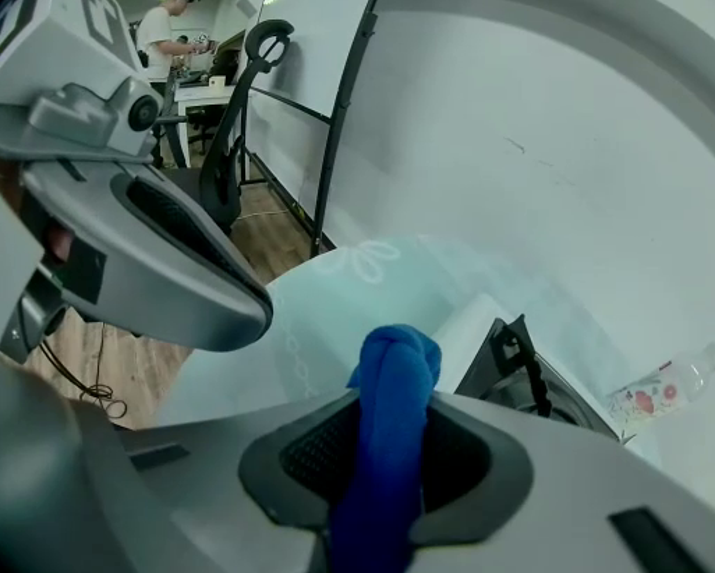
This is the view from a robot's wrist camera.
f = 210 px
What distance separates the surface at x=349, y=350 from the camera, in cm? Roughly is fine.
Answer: In camera coordinates, the surface at x=349, y=350 has a depth of 21 centimeters.
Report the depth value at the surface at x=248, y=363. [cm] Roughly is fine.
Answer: Looking through the camera, the surface at x=248, y=363 is about 18 centimeters away.
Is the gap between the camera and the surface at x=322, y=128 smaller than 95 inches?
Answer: yes
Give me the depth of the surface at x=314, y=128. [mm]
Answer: The camera is separated from the surface at x=314, y=128 by 1079 millimeters.
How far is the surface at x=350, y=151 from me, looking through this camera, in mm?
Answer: The surface at x=350, y=151 lies at roughly 917 millimeters from the camera.
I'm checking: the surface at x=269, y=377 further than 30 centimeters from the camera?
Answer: no
